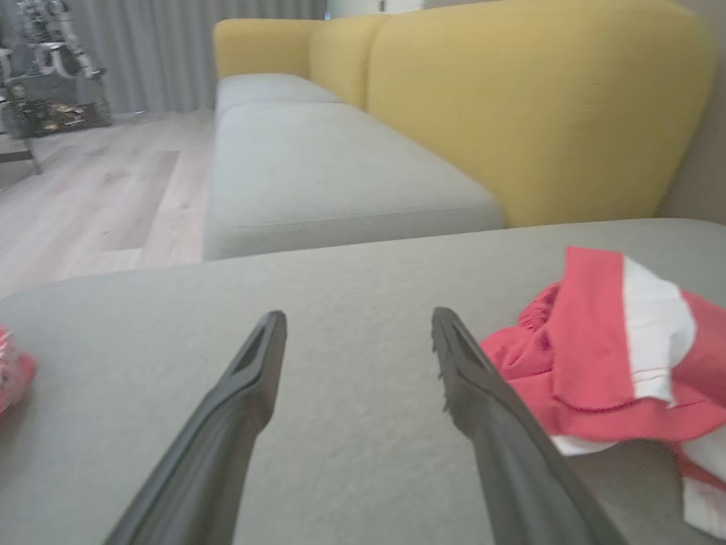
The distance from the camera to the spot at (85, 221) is fifty-three inches.
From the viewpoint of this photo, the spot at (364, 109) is sixty-four inches away.
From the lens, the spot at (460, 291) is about fourteen inches away.
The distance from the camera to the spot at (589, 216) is twenty-eight inches.
